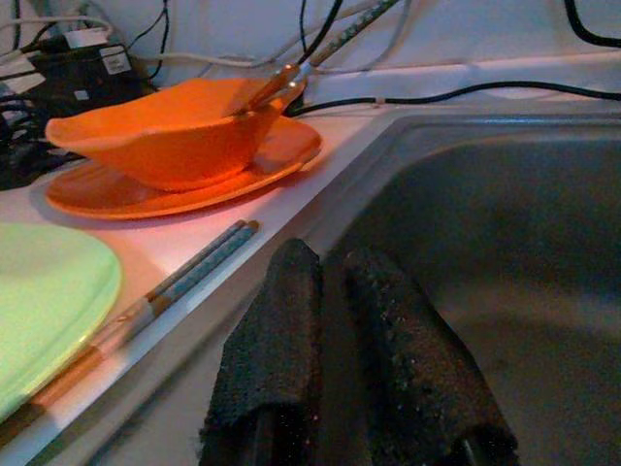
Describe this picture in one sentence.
A gripper with two dark, rough-textured fingers reaches over the edge of a metal sink, beside a white counter holding dishes, chopsticks and a tangle of cables.
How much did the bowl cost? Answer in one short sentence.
I can't tell the bowl's price from a photo.
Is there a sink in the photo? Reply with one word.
Yes
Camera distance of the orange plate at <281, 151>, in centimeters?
33.3
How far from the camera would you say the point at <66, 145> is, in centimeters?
24.8
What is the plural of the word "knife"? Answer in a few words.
The plural is "knives".
